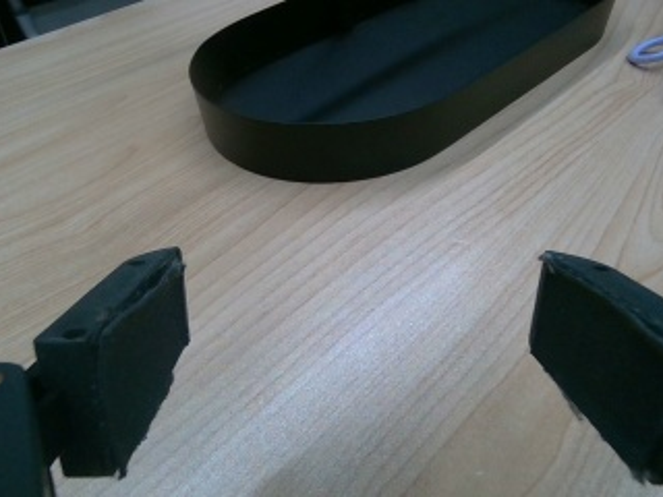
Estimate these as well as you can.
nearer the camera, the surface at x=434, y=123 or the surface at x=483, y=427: the surface at x=483, y=427
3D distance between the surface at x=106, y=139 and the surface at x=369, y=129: 15.3 centimetres
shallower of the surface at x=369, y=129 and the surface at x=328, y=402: the surface at x=328, y=402
